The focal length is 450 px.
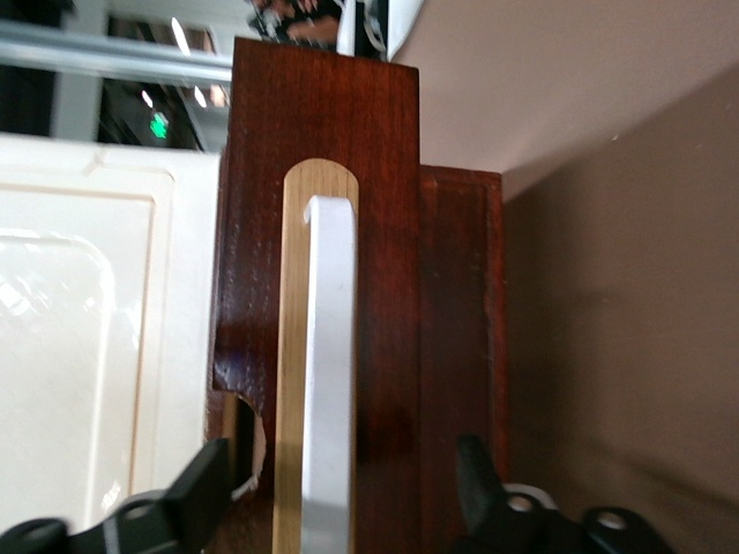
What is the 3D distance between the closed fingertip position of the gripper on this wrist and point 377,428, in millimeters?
15

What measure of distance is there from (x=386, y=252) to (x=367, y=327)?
3.0 cm

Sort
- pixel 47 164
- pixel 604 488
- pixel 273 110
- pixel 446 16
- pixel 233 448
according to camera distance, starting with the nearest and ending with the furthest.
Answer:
pixel 233 448, pixel 273 110, pixel 604 488, pixel 47 164, pixel 446 16

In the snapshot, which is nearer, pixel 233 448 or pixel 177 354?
pixel 233 448

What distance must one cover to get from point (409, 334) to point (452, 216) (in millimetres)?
174

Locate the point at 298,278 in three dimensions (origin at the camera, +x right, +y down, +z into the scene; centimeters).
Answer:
(-2.7, -0.2, 16.2)

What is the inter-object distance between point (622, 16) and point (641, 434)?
0.198m

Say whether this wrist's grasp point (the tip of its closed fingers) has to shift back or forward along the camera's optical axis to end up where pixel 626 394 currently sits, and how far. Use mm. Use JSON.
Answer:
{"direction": "forward", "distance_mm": 44}

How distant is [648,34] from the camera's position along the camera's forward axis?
20.1cm

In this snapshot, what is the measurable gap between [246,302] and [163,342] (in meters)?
0.156

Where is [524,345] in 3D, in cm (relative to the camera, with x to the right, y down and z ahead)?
(10.0, 4.1, 29.5)

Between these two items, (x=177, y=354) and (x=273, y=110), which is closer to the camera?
(x=273, y=110)

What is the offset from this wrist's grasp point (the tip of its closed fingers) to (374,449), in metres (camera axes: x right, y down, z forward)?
(0.013, 0.010, 0.004)

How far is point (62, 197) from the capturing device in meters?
0.284

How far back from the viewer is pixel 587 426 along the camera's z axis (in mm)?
232

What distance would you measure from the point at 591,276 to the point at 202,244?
237 millimetres

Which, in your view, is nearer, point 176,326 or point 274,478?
point 274,478

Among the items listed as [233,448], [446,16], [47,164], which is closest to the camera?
[233,448]

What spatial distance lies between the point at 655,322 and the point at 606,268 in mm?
39

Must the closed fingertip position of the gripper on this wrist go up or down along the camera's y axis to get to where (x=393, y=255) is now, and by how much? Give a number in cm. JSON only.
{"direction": "up", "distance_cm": 6.3}

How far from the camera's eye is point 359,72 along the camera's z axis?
183 mm

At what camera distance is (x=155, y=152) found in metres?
0.296

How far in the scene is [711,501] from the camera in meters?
0.166

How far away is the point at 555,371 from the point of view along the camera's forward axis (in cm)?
26.0

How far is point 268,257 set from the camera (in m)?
0.166

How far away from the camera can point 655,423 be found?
7.52 inches

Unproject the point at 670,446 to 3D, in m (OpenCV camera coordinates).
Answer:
(0.122, 0.067, 0.183)
